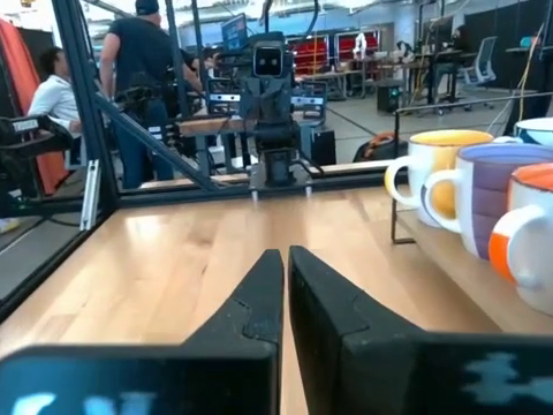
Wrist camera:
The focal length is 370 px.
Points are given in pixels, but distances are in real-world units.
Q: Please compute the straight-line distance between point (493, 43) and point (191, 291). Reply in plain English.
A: It comes to 5.531 m.
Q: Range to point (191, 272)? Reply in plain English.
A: That's 0.497 m.
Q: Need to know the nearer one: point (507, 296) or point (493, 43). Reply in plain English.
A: I'd say point (507, 296).
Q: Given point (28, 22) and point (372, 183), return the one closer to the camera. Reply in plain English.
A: Point (372, 183), by the look of it.
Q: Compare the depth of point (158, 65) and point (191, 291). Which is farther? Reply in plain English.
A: The more distant is point (158, 65).
